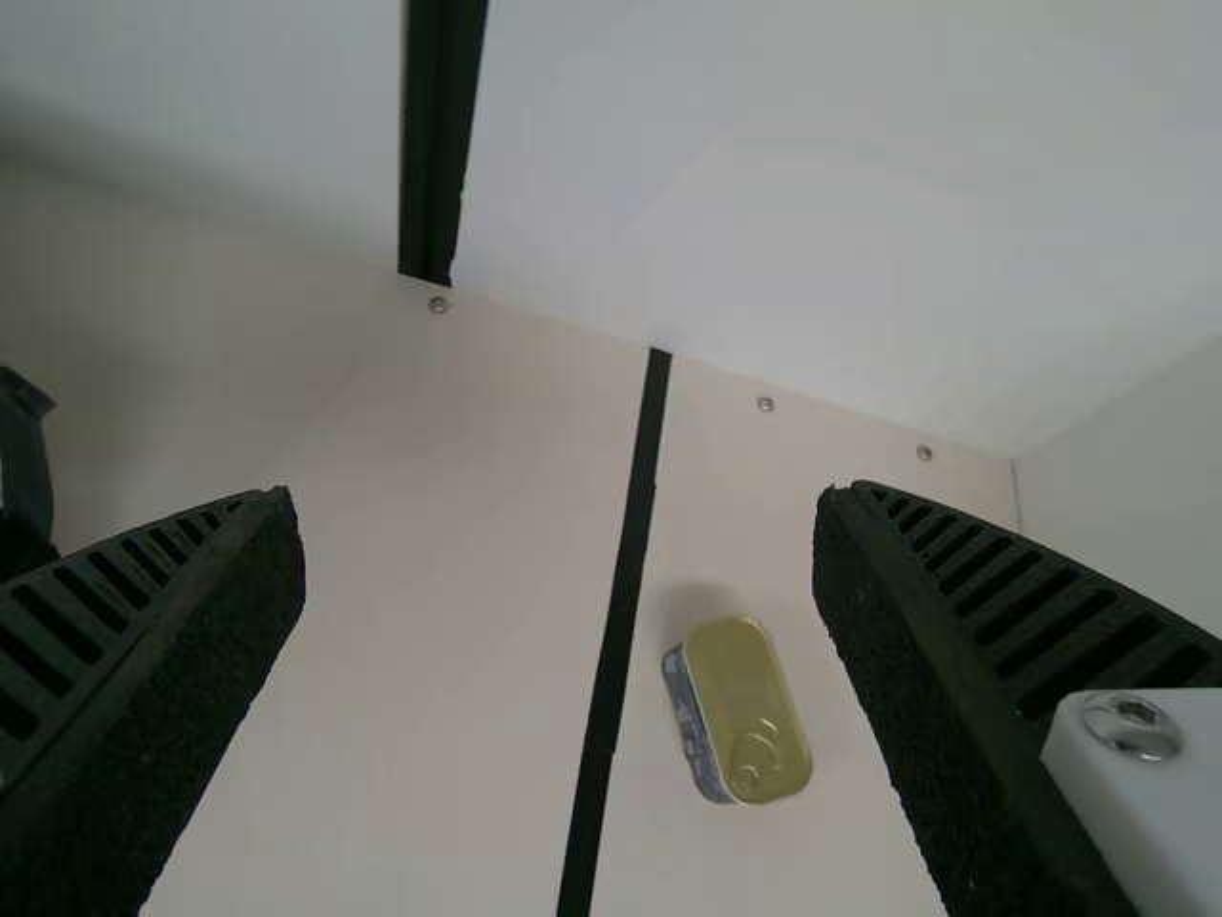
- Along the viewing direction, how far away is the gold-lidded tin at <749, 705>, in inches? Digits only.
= 16.5
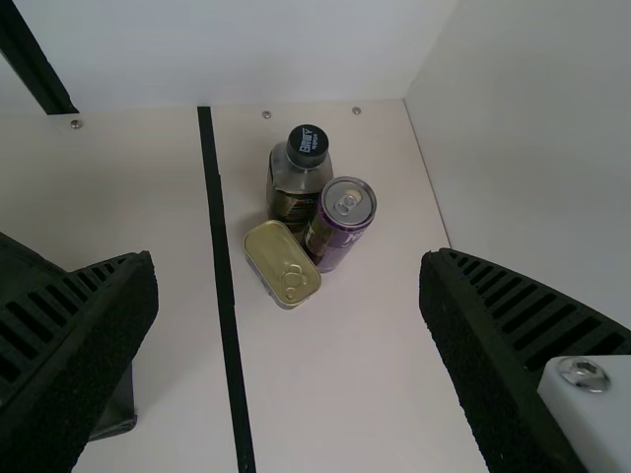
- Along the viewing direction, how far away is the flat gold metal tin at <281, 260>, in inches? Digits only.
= 17.4
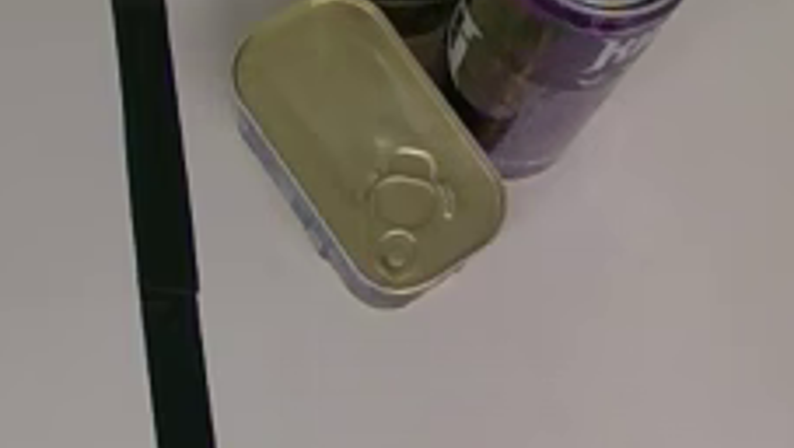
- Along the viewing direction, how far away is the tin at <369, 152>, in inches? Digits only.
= 17.4
